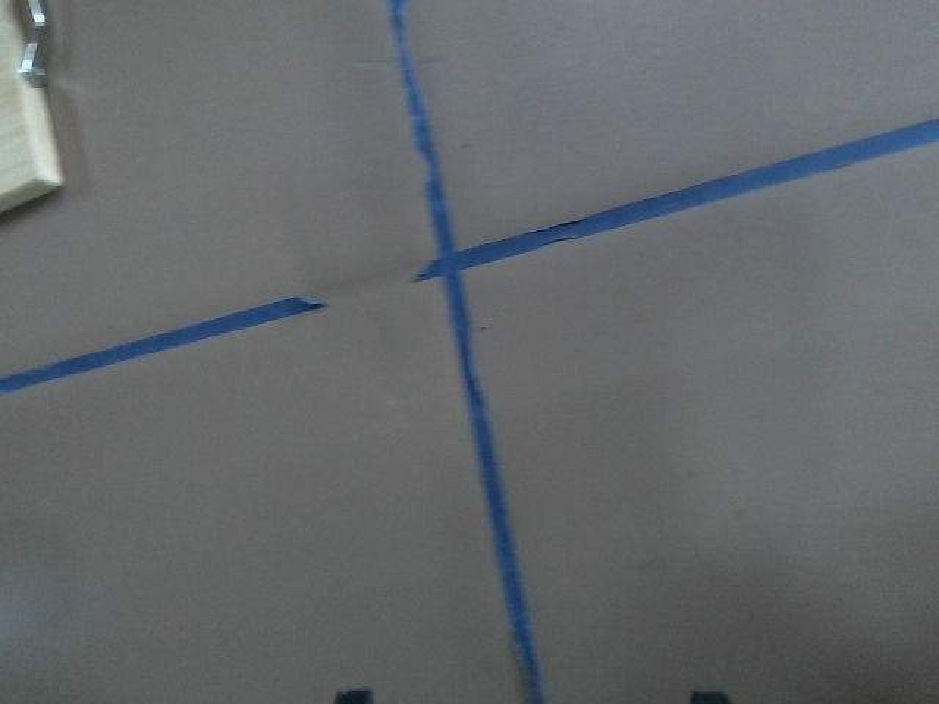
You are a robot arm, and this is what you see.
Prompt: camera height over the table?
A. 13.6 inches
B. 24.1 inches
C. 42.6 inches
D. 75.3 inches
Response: A. 13.6 inches

